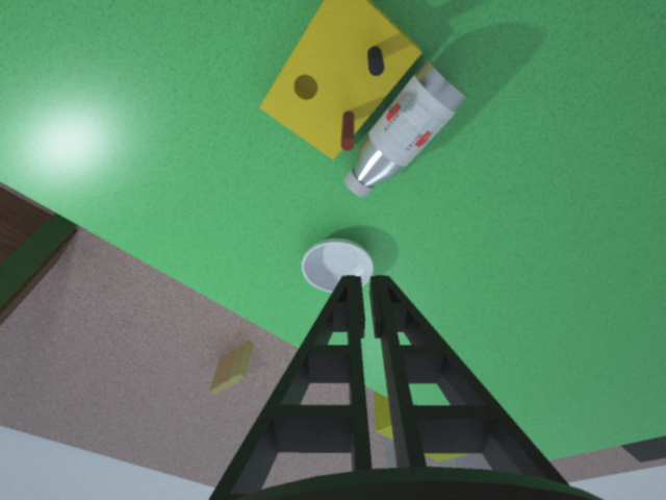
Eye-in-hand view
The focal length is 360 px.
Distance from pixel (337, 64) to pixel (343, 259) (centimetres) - 24.3 centimetres
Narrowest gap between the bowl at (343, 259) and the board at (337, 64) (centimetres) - 10.6 centimetres
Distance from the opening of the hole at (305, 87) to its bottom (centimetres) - 1.5 centimetres
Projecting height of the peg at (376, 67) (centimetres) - 3.9 centimetres
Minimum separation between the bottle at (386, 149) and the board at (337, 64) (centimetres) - 0.7 centimetres
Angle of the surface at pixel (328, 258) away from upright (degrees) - 90 deg
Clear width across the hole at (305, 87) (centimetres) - 2.1 centimetres
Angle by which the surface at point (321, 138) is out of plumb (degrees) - 90 deg
